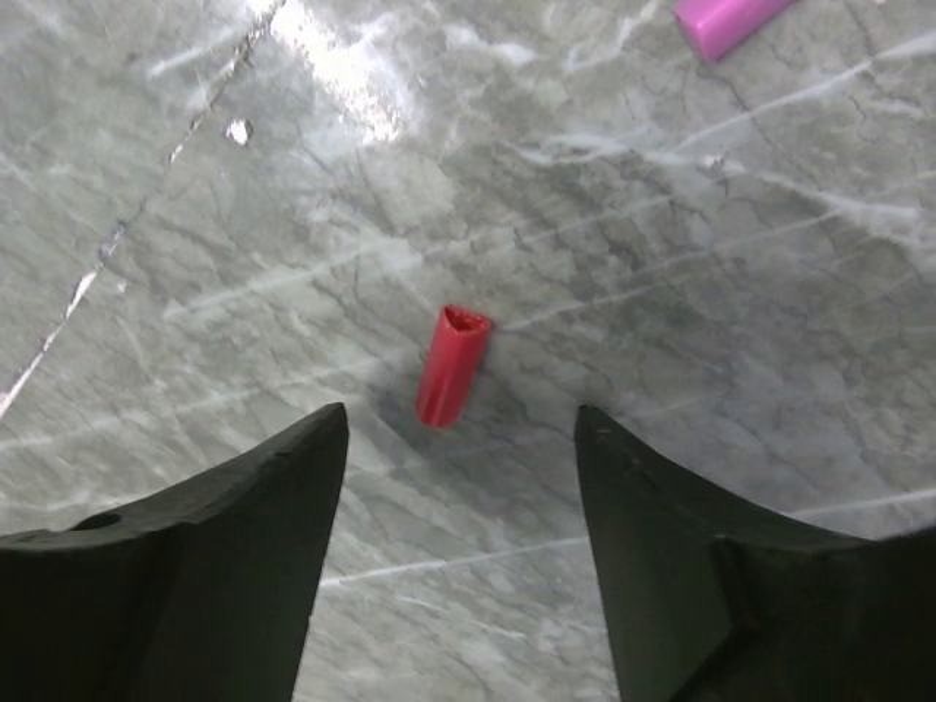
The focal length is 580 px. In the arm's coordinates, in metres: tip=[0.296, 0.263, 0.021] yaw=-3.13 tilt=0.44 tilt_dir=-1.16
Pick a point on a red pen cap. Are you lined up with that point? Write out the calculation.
Red pen cap: pixel (462, 329)
Going straight down, the gripper lands at: (458, 419)
Gap right in the image ≈ 0.000 m
Gap up in the image ≈ 0.024 m
Image right, in the arm's axes = (cos(yaw), sin(yaw)) = (cos(-3.13), sin(-3.13)) = (-1.000, -0.012)
Image up, in the arm's axes = (-sin(yaw), cos(yaw)) = (0.012, -1.000)
Move = gap right × image right + gap up × image up = 0.000 × (-1.000, -0.012) + 0.024 × (0.012, -1.000) = (0.000, -0.024) m
New position = tip + move = (0.296, 0.263) + (0.000, -0.024) = (0.296, 0.239) m
Length of the move = √(0.000² + (-0.024)²) = 0.024 m
Lined up (within 0.02 m)? 0.024 ≥ 0.02, so no
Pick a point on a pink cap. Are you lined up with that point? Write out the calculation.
Pink cap: pixel (717, 25)
Going straight down, the gripper lands at: (458, 419)
Gap right in the image ≈ 0.048 m
Gap up in the image ≈ 0.088 m
Image right, in the arm's axes = (cos(yaw), sin(yaw)) = (cos(-3.13), sin(-3.13)) = (-1.000, -0.012)
Image up, in the arm's axes = (-sin(yaw), cos(yaw)) = (0.012, -1.000)
Move = gap right × image right + gap up × image up = 0.048 × (-1.000, -0.012) + 0.088 × (0.012, -1.000) = (-0.047, -0.089) m
New position = tip + move = (0.296, 0.263) + (-0.047, -0.089) = (0.249, 0.174) m
Length of the move = √((-0.047)² + (-0.089)²) = 0.101 m
Lined up (within 0.02 m)? 0.101 ≥ 0.02, so no
